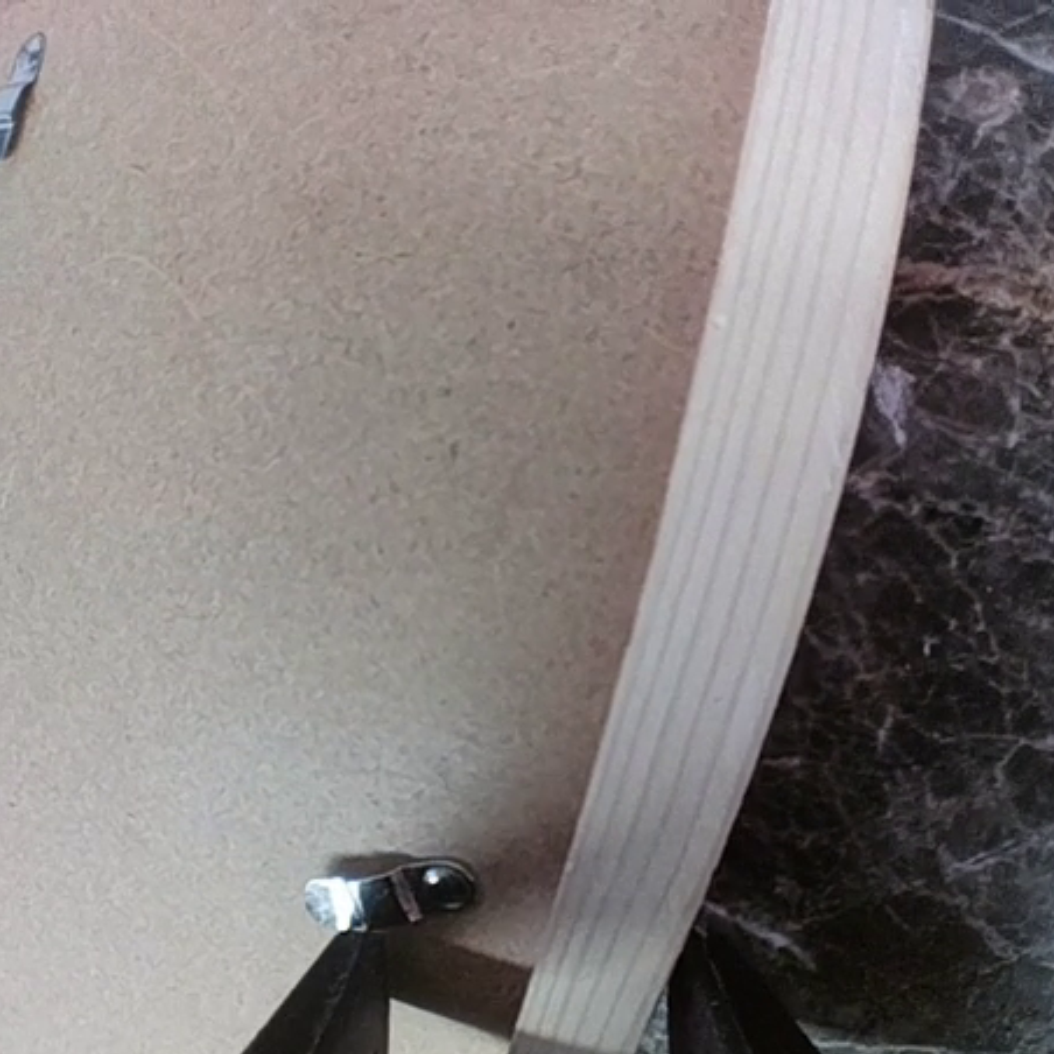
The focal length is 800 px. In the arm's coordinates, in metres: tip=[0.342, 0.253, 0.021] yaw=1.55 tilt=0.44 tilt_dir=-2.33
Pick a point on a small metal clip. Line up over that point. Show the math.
Small metal clip: at (416, 891)
Where the gripper would land: (530, 966)
Error right in the image ~ -0.016 m
Error up in the image ~ 0.008 m
Image right, in the arm's axes = (cos(yaw), sin(yaw)) = (cos(1.55), sin(1.55)) = (0.021, 1.000)
Image up, in the arm's axes = (-sin(yaw), cos(yaw)) = (-1.000, 0.021)
Move = error right * image right + error up * image up = -0.016 * (0.021, 1.000) + 0.008 * (-1.000, 0.021) = (-0.008, -0.016) m
New position = tip + move = (0.342, 0.253) + (-0.008, -0.016) = (0.334, 0.237) m
Length of the move = sqrt((-0.008)**2 + (-0.016)**2) = 0.018 m
Lined up before the move (within 0.02 m)? 0.018 < 0.02, so yes
